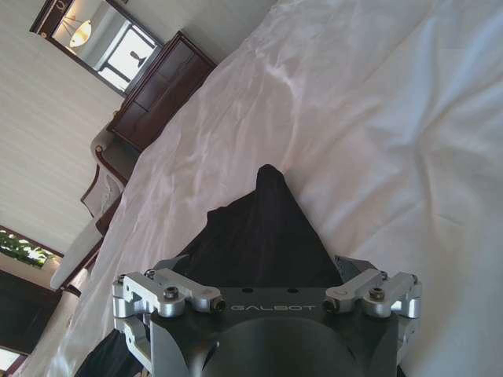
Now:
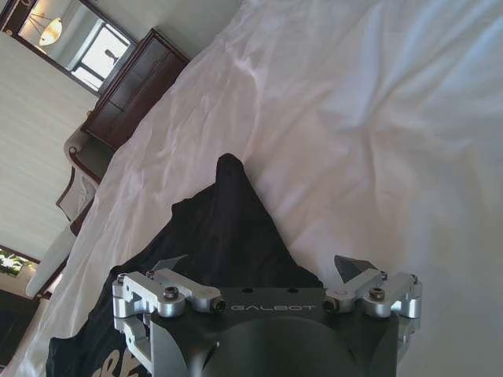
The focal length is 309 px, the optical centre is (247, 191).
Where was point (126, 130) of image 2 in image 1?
[150, 130]
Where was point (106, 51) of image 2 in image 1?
[131, 52]
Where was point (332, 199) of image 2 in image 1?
[384, 219]
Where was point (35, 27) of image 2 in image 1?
[67, 29]
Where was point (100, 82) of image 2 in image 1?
[126, 83]
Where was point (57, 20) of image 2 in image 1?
[87, 22]
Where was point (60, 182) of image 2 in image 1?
[85, 179]
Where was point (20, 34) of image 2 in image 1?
[53, 36]
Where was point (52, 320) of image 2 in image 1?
[84, 317]
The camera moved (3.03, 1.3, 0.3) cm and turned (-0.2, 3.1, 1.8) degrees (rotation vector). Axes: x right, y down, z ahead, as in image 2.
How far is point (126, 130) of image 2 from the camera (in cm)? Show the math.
Same point in image 1: (150, 130)
Lens distortion: small
Without the rotation = (150, 130) rotated by (0.2, -3.1, -1.8) degrees = (129, 131)
Disparity in x = 129 - 126 = 3 px, too small to triangulate
Estimated depth ≈ 291.0 cm
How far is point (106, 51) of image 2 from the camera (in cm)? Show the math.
Same point in image 1: (131, 52)
Lens distortion: small
Without the rotation = (131, 52) rotated by (0.2, -3.1, -1.8) degrees = (107, 52)
Disparity in x = 107 - 106 = 1 px, too small to triangulate
Estimated depth ≈ 293.2 cm
